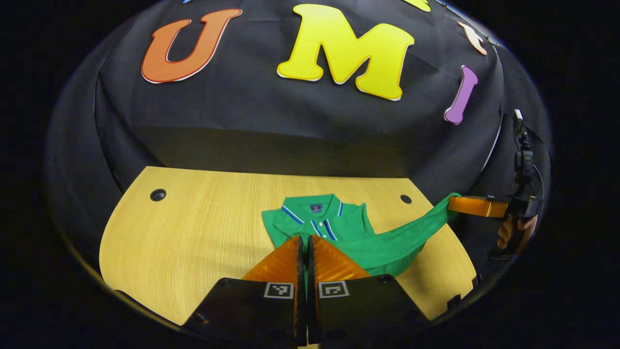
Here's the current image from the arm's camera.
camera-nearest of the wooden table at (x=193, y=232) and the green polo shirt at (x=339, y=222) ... wooden table
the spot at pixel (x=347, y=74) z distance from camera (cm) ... 28
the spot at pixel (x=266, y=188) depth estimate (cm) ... 45
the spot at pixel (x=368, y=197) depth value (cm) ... 50
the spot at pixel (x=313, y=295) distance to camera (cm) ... 6
